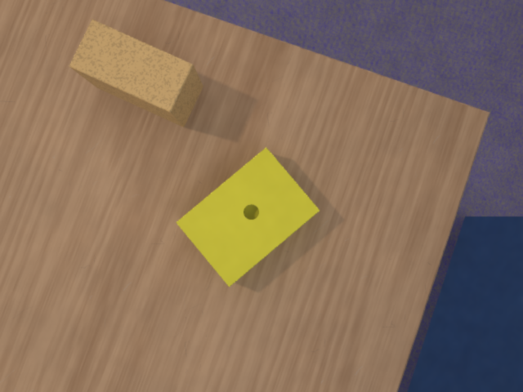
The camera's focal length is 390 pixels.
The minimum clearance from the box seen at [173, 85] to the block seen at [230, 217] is 0.069m.
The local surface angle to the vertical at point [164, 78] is 90 deg.
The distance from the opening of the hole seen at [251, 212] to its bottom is 0.010m.
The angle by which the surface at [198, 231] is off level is 0 deg.
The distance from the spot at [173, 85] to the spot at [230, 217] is 0.121m.
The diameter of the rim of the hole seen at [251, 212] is 0.014m.
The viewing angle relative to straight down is 3 deg.
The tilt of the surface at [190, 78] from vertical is 1 deg.
